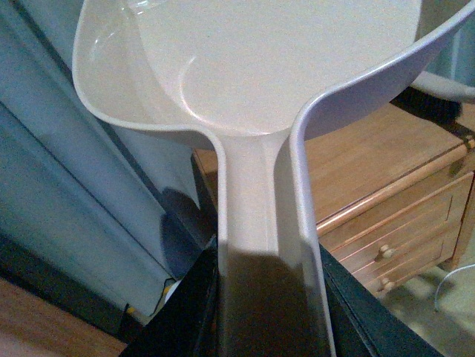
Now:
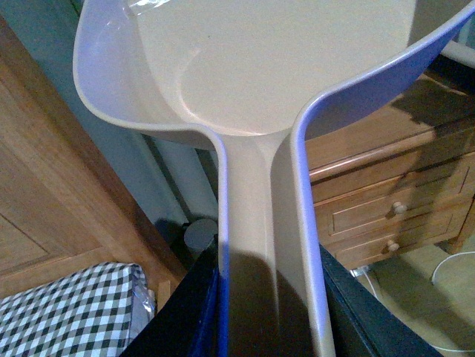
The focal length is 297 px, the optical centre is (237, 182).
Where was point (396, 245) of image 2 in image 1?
[390, 283]
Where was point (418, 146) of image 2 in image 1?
[396, 192]
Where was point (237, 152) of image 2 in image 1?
moved
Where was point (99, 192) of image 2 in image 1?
[25, 341]
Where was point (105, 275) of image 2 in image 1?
out of view
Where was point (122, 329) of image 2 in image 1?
out of view
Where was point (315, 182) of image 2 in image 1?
hidden
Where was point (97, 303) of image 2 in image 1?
out of view
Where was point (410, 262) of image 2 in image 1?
[408, 287]
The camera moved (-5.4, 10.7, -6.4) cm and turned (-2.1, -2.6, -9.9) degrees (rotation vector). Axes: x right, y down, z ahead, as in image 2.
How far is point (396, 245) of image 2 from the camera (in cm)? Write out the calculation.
Match in image 1: (390, 283)
Lens distortion: small
Corrected for the turn = (390, 283) rotated by (2.1, 2.6, 9.9) degrees = (386, 299)
Shift in y = 299 − 245 = 54 px
Pixels from centre = 299 − 182 = 117 px
Depth = (focal length × move down − pixels from centre × move ahead) / shift = (297 × 10.7 − 117 × (-6.4)) / 54 = (3177.9 − (-748.8)) / 54 = 3926.7 / 54 = 72.7 cm
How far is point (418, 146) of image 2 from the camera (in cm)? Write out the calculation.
Match in image 1: (396, 192)
Lens distortion: small
Corrected for the turn = (396, 192) rotated by (2.1, 2.6, 9.9) degrees = (410, 210)
Shift in y = 210 − 146 = 64 px
Pixels from centre = 210 − 182 = 28 px
Depth = (focal length × move down − pixels from centre × move ahead) / shift = (297 × 10.7 − 28 × (-6.4)) / 64 = (3177.9 − (-179.2)) / 64 = 3357.1 / 64 = 52.5 cm
